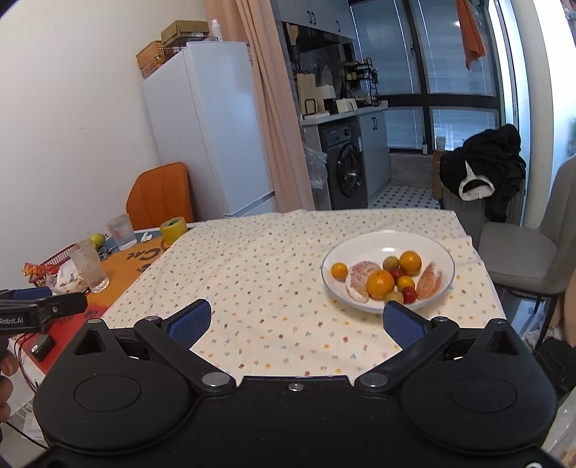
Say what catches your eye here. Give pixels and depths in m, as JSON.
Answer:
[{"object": "glossy white bowl", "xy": [432, 245], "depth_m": 0.410}, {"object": "bench", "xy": [273, 288], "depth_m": 0.452}]

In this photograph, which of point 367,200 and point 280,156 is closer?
point 280,156

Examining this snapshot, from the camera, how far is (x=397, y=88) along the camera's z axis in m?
2.372

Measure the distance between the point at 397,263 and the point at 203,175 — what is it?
3.474 feet

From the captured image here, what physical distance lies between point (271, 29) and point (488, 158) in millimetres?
1266

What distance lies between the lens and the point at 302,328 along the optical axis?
1.166 feet

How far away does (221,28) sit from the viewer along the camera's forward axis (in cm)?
112.7

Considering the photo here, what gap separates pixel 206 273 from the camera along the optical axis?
530 mm

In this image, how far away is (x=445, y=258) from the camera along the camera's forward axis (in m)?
0.372

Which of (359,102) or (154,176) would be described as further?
(359,102)

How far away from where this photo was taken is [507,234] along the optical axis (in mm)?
917

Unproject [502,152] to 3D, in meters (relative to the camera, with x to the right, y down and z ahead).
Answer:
(0.899, -0.373, 0.870)

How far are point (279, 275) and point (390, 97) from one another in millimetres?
2729

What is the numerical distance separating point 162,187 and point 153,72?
2.145 ft

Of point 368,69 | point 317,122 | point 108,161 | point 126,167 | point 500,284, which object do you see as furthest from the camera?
point 368,69

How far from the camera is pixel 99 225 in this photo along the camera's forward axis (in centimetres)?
116.8

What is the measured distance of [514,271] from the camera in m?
0.725

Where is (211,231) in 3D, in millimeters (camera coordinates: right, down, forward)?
(-232, -19, 718)
